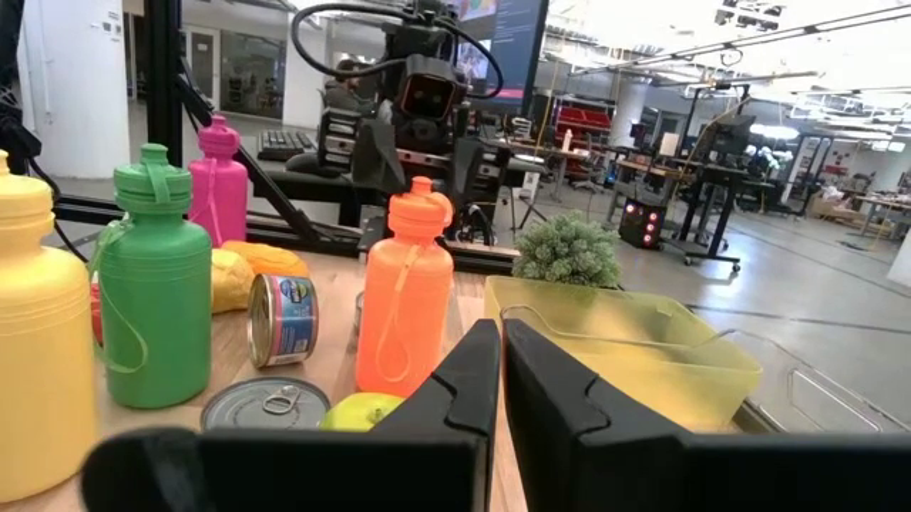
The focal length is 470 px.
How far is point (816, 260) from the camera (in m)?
5.144
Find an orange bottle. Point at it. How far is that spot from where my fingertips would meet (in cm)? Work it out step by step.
Where the fingertips would meet: at (501, 338), depth ≈ 10.9 cm
Orange bottle: at (406, 290), depth ≈ 34.4 cm
Ahead = object depth - fingertip depth = 34.4 - 10.9 = 23.5 cm
Right of the fingertips ≈ -4.7 cm
Down from the fingertips ≈ 0.5 cm
Total distance = sqrt(ahead^2 + right^2 + down^2) = sqrt(23.5^2 + (-4.7)^2 + 0.5^2) = 24.0 cm
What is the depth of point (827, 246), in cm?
563.2
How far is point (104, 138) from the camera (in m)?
3.474
